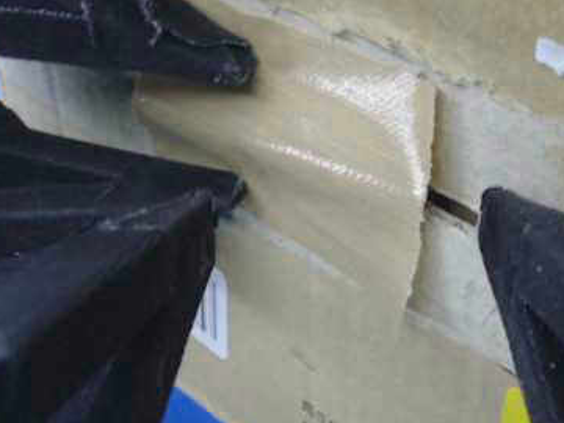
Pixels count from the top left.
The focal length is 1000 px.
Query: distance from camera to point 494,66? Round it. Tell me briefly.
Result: Roughly 0.13 m.
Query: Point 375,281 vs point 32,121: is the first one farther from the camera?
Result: no
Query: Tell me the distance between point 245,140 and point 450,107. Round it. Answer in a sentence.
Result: They're about 0.04 m apart.
